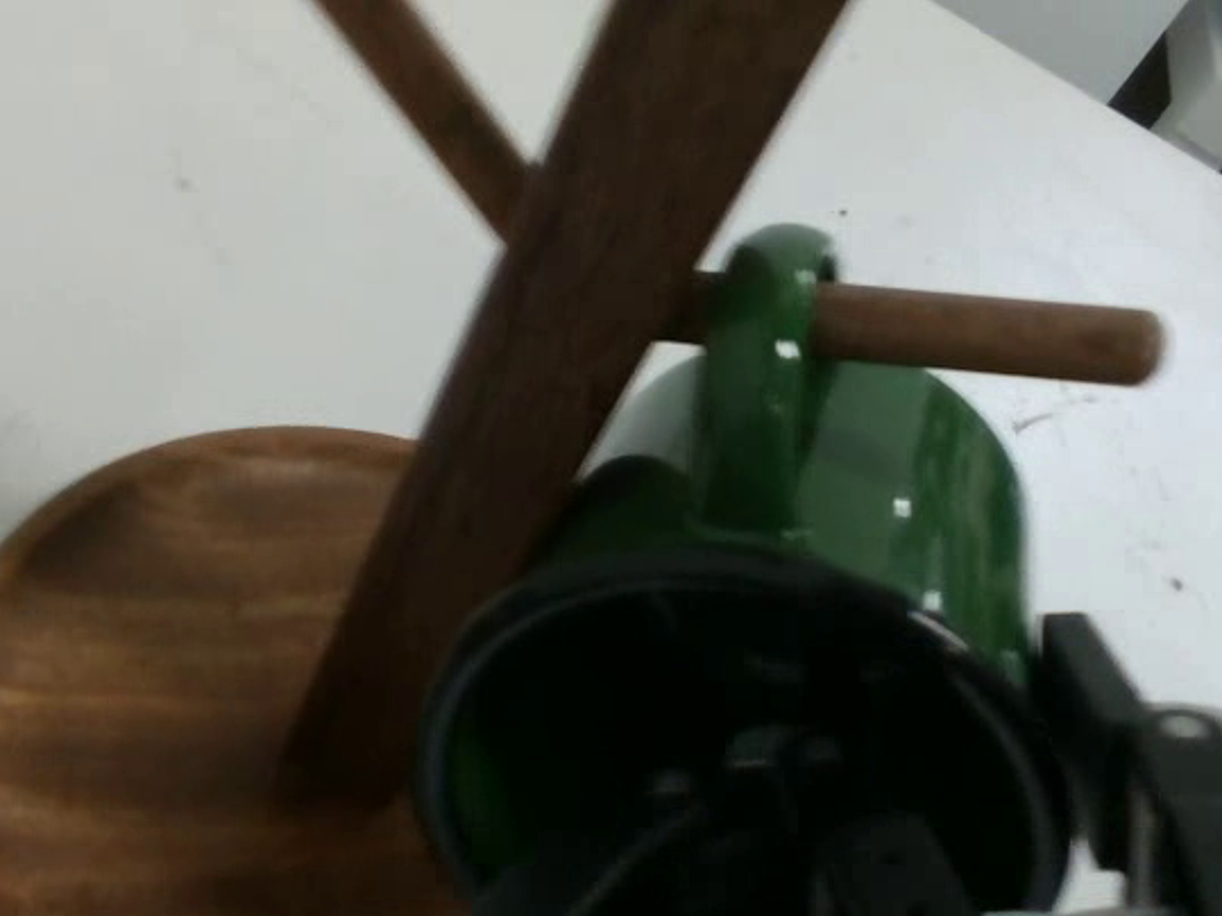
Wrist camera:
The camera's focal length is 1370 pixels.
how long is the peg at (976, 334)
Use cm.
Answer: about 4.3 centimeters
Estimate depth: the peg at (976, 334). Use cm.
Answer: about 16.9 centimeters
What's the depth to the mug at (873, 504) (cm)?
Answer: about 18.1 centimeters
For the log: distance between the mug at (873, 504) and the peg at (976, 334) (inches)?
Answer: about 1.0 inches
